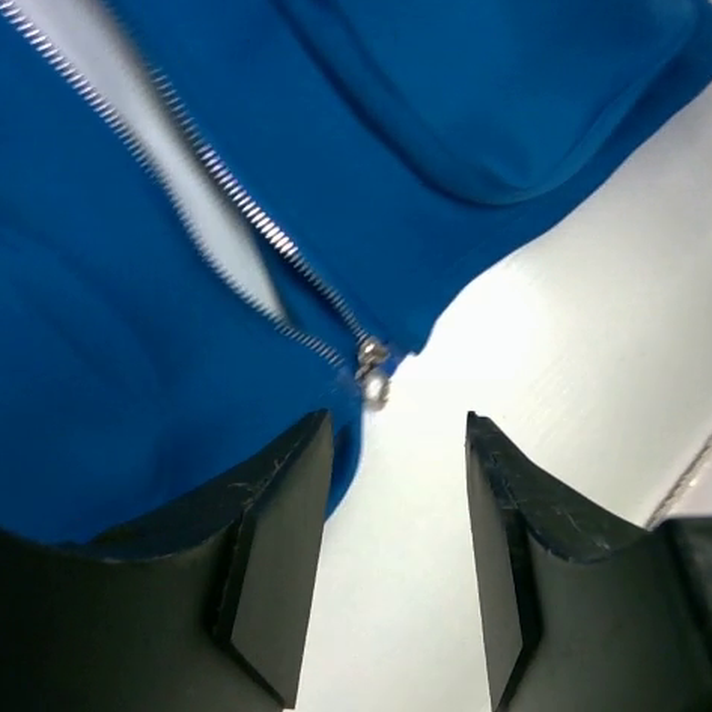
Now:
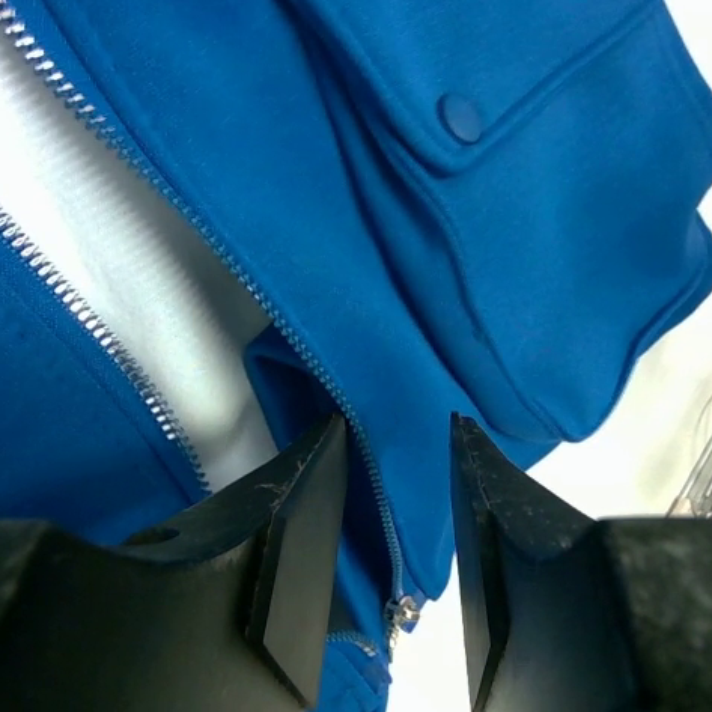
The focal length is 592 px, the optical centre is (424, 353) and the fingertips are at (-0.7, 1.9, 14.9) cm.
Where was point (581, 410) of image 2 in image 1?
[525, 164]
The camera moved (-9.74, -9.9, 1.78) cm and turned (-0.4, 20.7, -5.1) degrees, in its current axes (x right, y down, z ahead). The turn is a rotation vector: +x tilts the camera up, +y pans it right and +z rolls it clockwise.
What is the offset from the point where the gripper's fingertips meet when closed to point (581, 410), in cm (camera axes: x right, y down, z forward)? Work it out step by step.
Same point in image 1: (525, 164)
Lens distortion: small
With the camera's turn undone = (525, 164) rotated by (0.4, -20.7, 5.1) degrees = (326, 160)
Disparity in x = 326 - 581 = -255 px
Pixels from centre = 326 - 424 = -98 px
Depth = (focal length * move right - pixels from centre * move ahead) / disparity = (592 * (-9.74) - (-98) * 1.78) / (-255) = (-5766.08 - (-174.44)) / (-255) = -5591.64 / (-255) = 21.9 cm
Right of the camera = (x - centre x) * depth / focal length = (581 - 424) * 21.9 / 592 = 5.8 cm
Down from the camera = (y - centre y) * depth / focal length = (410 - 353) * 21.9 / 592 = 2.1 cm
From the fingertips = (right, down, depth) - fingertips = (5.8, 2.1, 21.9) - (-0.7, 1.9, 14.9) = (6.5, 0.2, 7.0) cm
Is that point where the fingertips would close? no
